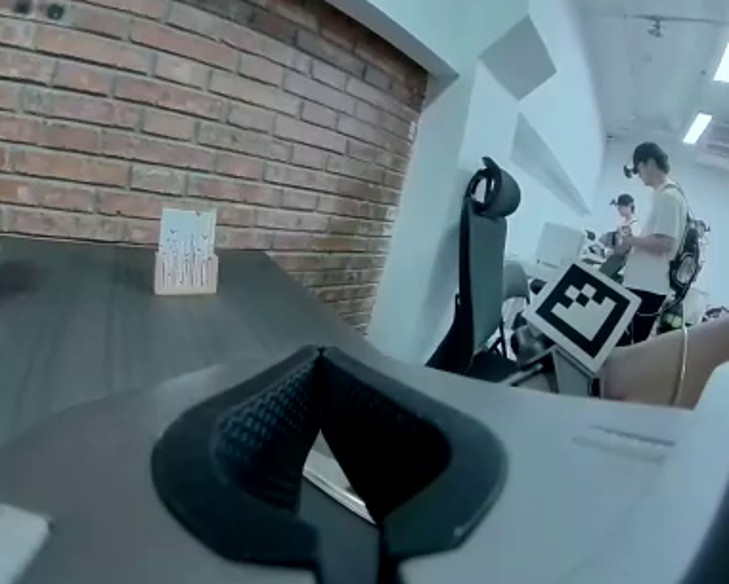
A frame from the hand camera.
Q1. what's the real distance the surface at 519,154 to the surface at 488,112
A1. 96.6 cm

Q2. Tell me how far into the scene the surface at 64,79 sits, measured from the camera.
A2. 25.2 cm

Q3. For my depth test, please say which of the surface at 488,112 and the surface at 184,307 is the farther object.
A3. the surface at 488,112

Q4. I'd like the distance from the camera to the surface at 316,282.
A4. 88.5 cm

Q5. Depth to the surface at 584,146, please.
A5. 230.9 cm

Q6. i need the depth for the surface at 519,154
A6. 159.7 cm

Q7. how far away is the surface at 370,332 from the camera in this shot
A7. 114.1 cm

